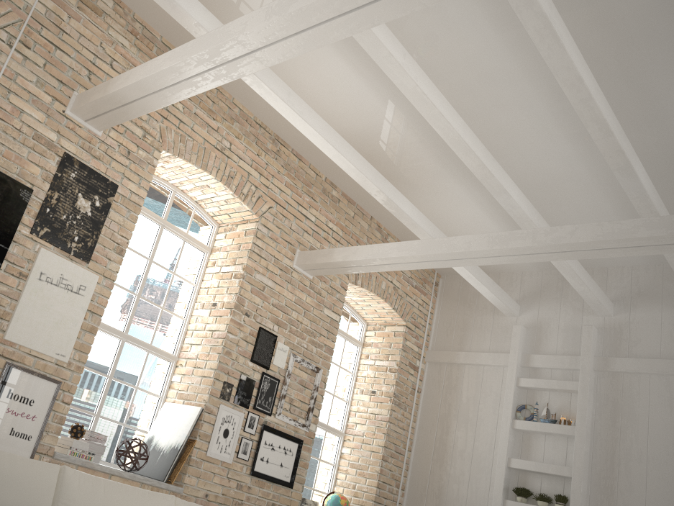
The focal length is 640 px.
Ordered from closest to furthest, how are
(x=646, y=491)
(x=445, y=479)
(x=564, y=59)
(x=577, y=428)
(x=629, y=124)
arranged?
(x=564, y=59), (x=629, y=124), (x=646, y=491), (x=577, y=428), (x=445, y=479)

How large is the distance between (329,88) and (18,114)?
2.96m

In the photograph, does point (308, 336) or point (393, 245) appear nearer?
point (393, 245)

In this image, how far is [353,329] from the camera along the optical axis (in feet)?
31.0

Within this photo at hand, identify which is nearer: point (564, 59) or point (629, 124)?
point (564, 59)

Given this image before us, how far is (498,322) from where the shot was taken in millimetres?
9271

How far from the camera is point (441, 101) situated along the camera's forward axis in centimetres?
535

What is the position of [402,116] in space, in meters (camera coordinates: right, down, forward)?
(0.65, -1.37, 6.62)

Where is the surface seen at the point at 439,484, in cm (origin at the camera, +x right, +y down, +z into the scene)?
(133, 303, 872)

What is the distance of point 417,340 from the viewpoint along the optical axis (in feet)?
31.1

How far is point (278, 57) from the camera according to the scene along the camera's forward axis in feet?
13.5

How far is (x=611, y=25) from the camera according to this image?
5120mm

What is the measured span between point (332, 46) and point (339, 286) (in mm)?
3206

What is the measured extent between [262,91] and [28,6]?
2062 mm

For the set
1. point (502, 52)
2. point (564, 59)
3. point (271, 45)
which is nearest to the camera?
point (271, 45)

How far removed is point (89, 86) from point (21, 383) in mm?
2603

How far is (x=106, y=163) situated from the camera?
216 inches

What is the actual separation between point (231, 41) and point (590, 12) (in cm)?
274

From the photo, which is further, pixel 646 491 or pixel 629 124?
pixel 646 491

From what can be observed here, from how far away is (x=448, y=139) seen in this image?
565 cm

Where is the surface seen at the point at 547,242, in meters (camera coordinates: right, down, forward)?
(1.76, -0.09, 5.74)

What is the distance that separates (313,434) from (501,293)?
314cm

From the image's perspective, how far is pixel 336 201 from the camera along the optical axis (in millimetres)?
8169
